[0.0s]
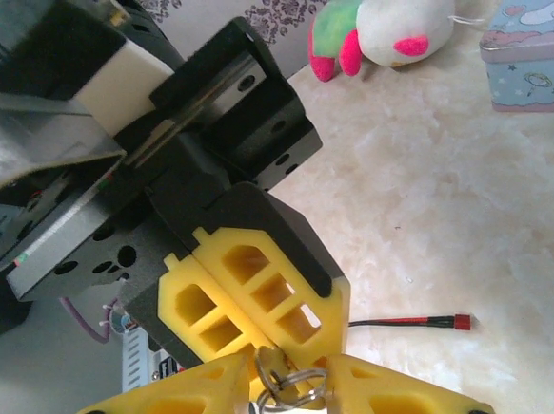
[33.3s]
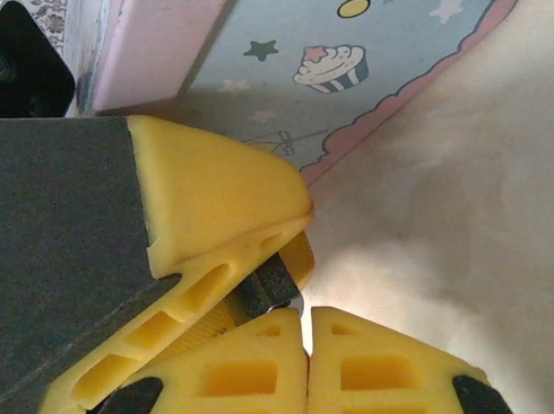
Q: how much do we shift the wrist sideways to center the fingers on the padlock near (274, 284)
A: left 0.6cm
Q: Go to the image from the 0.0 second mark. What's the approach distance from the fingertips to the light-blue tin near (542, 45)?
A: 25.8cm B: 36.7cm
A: A
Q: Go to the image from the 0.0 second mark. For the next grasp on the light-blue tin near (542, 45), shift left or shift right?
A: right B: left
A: A
